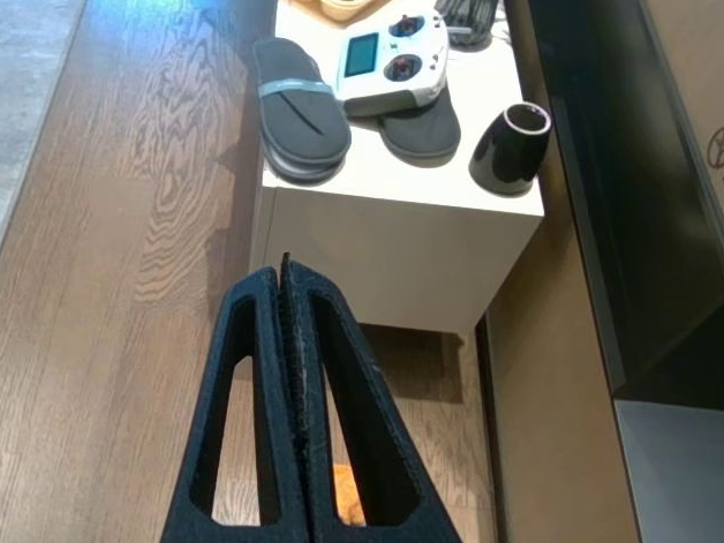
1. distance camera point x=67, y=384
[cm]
116.7 cm
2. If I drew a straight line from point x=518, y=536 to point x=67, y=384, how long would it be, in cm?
75.1 cm
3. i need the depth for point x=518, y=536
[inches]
44.3 in
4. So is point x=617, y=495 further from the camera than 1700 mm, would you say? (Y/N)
N
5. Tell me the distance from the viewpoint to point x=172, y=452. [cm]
115.9 cm
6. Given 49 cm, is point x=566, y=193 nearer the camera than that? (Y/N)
N
